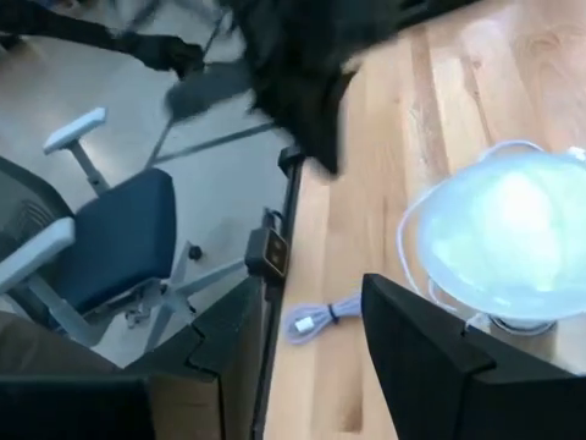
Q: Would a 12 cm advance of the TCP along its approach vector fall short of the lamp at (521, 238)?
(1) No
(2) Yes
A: 1
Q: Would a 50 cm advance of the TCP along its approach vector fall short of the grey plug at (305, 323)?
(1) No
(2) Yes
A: 1
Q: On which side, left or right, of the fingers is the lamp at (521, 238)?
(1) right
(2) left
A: 1
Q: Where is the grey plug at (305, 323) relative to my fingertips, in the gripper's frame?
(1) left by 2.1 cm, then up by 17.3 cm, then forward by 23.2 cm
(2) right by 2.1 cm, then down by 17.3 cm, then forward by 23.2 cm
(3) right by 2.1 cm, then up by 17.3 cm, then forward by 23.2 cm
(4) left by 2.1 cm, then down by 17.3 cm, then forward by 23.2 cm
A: 2
